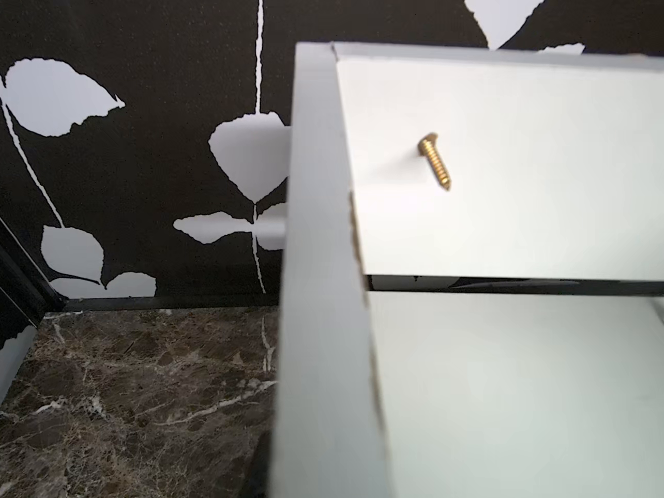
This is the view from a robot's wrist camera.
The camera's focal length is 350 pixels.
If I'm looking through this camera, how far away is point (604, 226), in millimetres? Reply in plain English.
Its depth is about 140mm.

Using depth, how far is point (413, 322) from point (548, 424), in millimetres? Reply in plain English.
Close to 60mm.

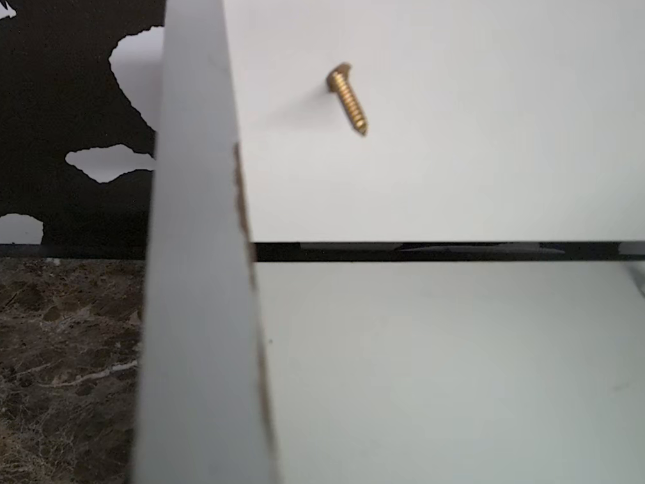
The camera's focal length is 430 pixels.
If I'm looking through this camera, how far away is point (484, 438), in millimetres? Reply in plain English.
Its depth is about 156mm.

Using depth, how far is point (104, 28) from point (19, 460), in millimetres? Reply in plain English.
Close to 339mm.

